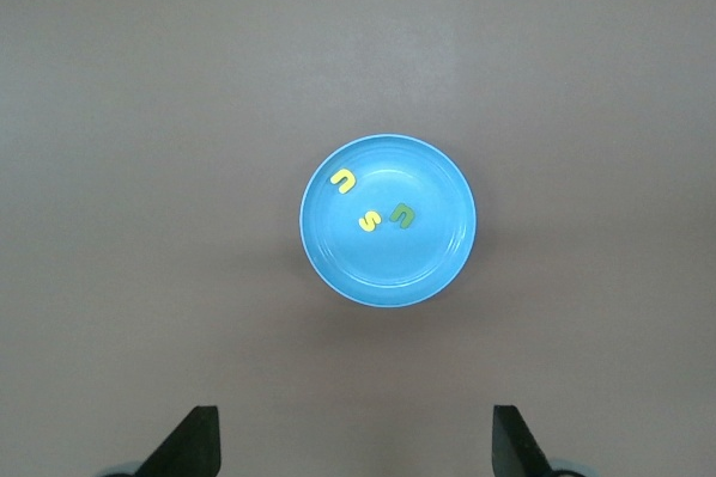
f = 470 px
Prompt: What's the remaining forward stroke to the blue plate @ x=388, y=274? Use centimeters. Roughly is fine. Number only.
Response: 39

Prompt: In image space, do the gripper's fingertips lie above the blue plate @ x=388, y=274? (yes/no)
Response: No

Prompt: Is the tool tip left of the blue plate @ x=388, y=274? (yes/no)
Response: Yes

